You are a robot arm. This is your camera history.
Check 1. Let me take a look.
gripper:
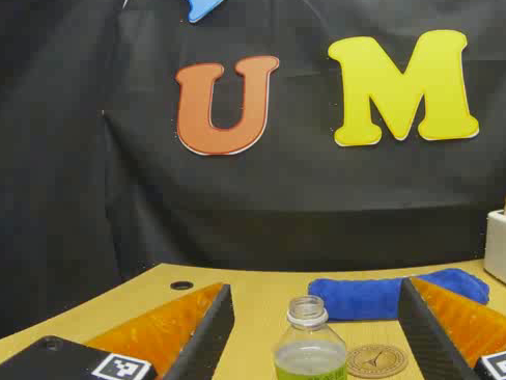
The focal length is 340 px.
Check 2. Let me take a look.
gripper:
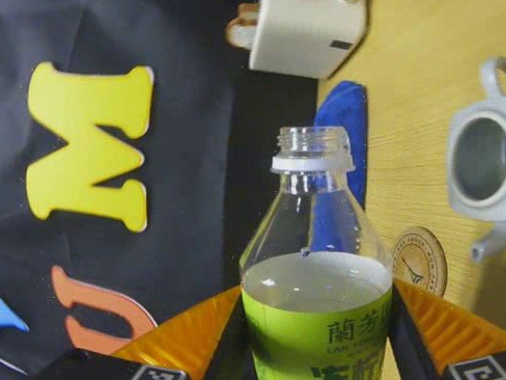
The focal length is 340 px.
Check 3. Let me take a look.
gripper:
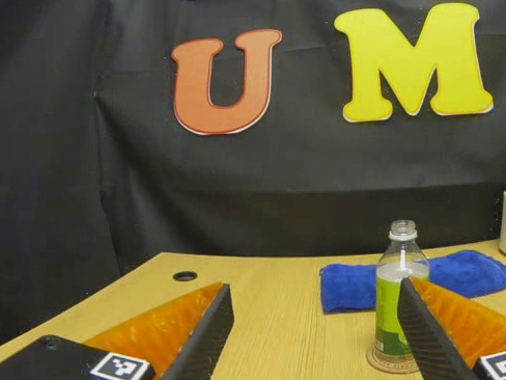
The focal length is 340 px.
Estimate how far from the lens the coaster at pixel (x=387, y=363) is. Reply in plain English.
The camera is 30.9 centimeters from the coaster at pixel (x=387, y=363).
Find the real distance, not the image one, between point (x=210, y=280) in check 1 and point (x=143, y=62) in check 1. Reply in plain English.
Around 74.0 centimeters.
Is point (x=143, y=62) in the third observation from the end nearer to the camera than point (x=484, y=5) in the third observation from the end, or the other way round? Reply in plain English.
Point (x=484, y=5) in the third observation from the end is the nearer one.
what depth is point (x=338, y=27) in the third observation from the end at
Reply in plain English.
Maybe 70.3 centimeters.
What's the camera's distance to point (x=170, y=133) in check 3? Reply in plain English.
I'd say 82.4 centimeters.
